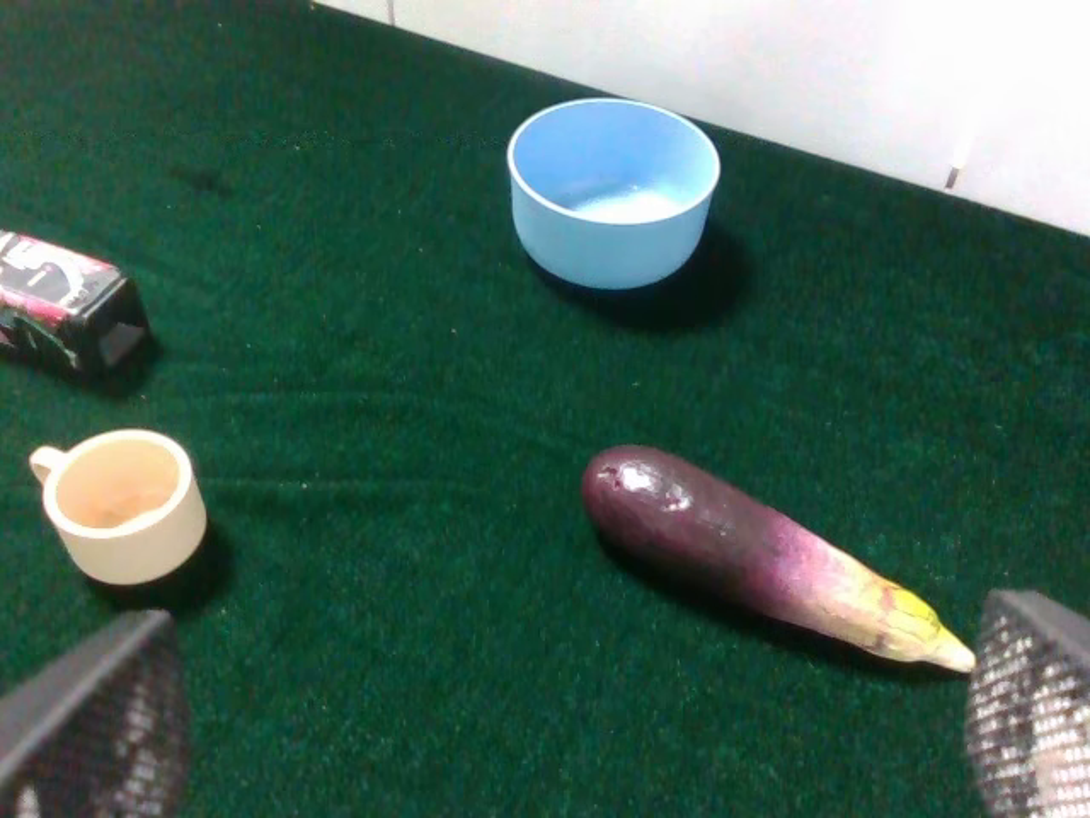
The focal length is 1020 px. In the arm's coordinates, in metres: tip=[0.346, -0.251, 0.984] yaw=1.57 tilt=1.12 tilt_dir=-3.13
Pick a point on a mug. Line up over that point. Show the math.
Mug: pixel (123, 503)
Where the gripper would land: below the image
Gap right in the image ≈ -0.195 m
Gap up in the image ≈ 0.216 m
Image right, in the arm's axes = (cos(yaw), sin(yaw)) = (cos(1.57), sin(1.57)) = (0.001, 1.000)
Image up, in the arm's axes = (-sin(yaw), cos(yaw)) = (-1.000, 0.001)
Move = gap right × image right + gap up × image up = -0.195 × (0.001, 1.000) + 0.216 × (-1.000, 0.001) = (-0.216, -0.195) m
Goal = tip + move = (0.346, -0.251) + (-0.216, -0.195) = (0.130, -0.446) m
Length of the move = √((-0.216)² + (-0.195)²) = 0.291 m
Already lined up (within 0.02 m)? 0.291 ≥ 0.02, so no
